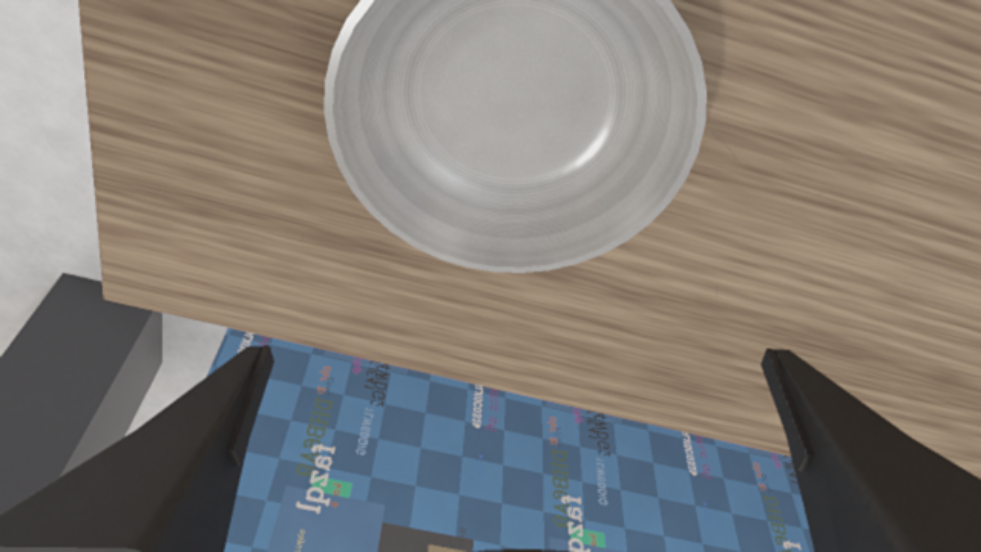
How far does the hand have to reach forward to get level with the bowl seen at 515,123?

5.6 in.

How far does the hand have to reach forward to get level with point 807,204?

5.7 in.

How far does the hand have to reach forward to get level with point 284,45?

5.9 in.

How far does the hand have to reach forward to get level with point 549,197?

5.5 in.

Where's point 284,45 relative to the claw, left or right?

Left.

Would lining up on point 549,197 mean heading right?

Yep.

